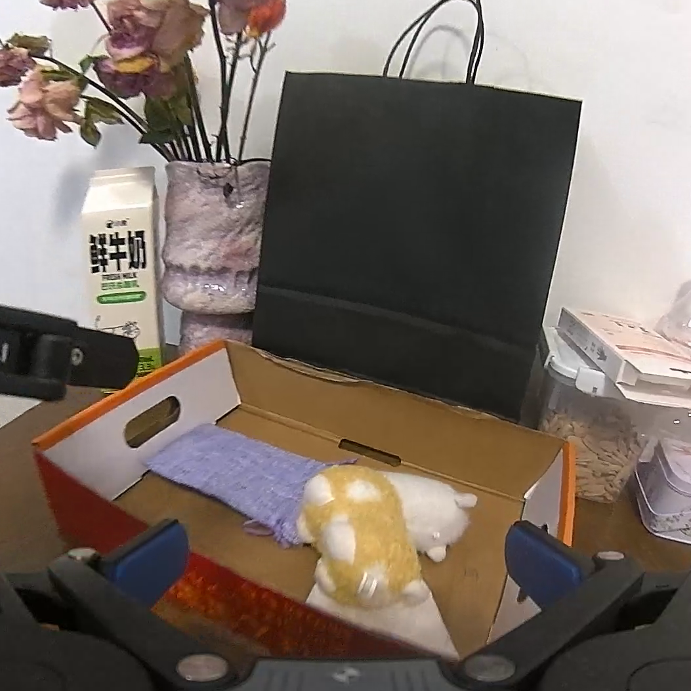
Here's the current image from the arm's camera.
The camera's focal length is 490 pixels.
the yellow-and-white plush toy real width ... 51 mm
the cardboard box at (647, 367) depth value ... 301 mm
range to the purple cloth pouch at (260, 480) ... 365 mm
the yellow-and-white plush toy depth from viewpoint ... 269 mm
